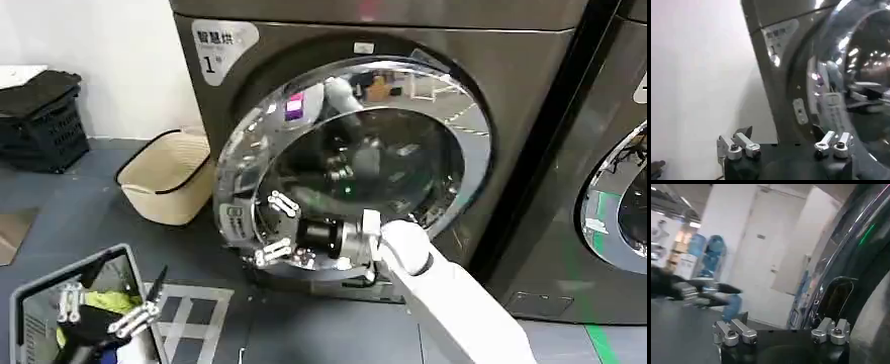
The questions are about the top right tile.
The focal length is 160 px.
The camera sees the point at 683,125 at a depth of 1.30 m.
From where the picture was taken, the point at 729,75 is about 1.30 m away.
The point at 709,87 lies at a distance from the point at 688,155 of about 0.57 m.
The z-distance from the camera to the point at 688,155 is 1.30 m.
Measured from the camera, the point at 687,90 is 1.31 m away.
